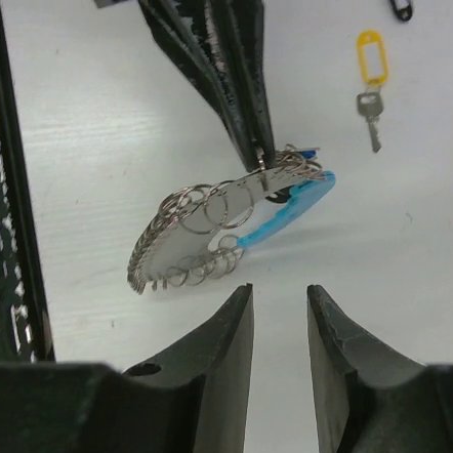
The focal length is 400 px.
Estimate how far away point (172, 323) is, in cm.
31.9
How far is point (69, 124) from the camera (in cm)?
29.9
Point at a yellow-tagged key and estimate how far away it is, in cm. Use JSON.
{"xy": [373, 62], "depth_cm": 34.7}
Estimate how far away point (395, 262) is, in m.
0.360
